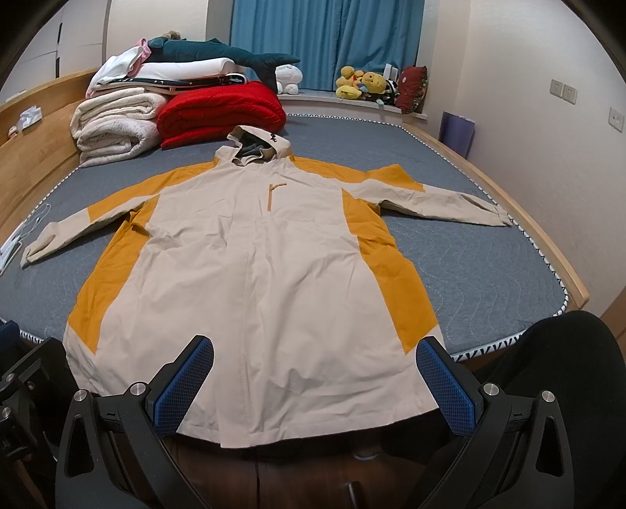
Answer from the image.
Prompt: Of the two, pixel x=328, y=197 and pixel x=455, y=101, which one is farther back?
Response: pixel x=455, y=101

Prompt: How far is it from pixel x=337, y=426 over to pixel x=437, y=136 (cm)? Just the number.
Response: 174.6

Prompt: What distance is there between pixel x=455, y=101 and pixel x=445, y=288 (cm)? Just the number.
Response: 157.0

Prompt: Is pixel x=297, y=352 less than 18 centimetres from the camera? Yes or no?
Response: No.

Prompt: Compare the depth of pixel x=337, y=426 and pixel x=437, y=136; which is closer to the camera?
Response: pixel x=337, y=426

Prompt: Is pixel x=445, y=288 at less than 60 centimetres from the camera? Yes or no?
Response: Yes.

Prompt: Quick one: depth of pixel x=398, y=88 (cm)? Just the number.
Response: 126.7

